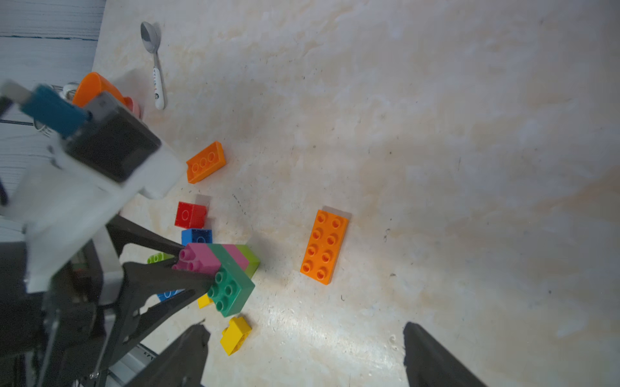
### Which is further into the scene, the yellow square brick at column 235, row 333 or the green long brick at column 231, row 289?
The yellow square brick is deeper.

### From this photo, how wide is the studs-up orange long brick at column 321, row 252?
Probably around 3.1 cm.

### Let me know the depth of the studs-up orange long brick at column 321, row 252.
I'd say 21.3 cm.

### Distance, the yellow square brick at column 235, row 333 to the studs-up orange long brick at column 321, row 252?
Roughly 13.1 cm.

